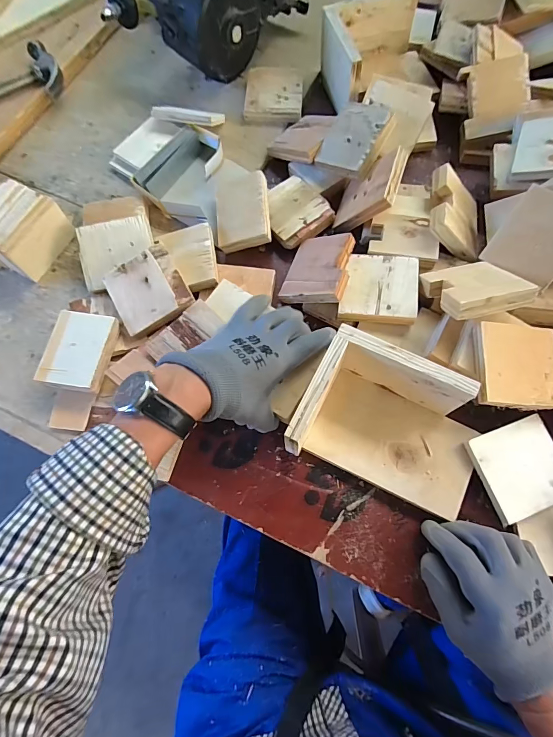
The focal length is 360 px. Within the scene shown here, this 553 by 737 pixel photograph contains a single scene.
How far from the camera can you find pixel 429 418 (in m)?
0.400

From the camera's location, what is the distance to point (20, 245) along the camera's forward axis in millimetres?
459

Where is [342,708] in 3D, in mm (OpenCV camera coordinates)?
(77, 396, 395)

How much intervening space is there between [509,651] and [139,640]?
0.932m

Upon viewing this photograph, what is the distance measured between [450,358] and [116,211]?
1.563 feet

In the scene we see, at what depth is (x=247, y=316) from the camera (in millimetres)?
397

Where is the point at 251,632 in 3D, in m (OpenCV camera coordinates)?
(-0.030, 0.331, 0.434)

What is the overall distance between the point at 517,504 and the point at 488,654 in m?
0.139

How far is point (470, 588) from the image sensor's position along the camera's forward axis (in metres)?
0.305

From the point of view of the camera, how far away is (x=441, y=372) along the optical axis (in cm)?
33.7

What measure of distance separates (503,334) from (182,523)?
901mm

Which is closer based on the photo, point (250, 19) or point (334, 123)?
point (334, 123)

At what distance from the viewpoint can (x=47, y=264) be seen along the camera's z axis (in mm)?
502

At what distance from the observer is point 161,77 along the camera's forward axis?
623 mm

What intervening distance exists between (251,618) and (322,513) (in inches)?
7.42

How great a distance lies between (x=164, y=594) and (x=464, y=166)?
1128 millimetres

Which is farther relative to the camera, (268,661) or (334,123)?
(334,123)

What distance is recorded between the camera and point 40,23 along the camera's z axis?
634mm

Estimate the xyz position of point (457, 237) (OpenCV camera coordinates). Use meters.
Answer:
(0.218, -0.154, 0.439)

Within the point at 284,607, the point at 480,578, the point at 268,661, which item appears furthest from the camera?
the point at 284,607

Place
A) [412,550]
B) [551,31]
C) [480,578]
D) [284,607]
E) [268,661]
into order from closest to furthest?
[480,578], [412,550], [268,661], [284,607], [551,31]

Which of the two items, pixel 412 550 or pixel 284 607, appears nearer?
pixel 412 550

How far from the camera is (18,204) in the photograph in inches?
18.26
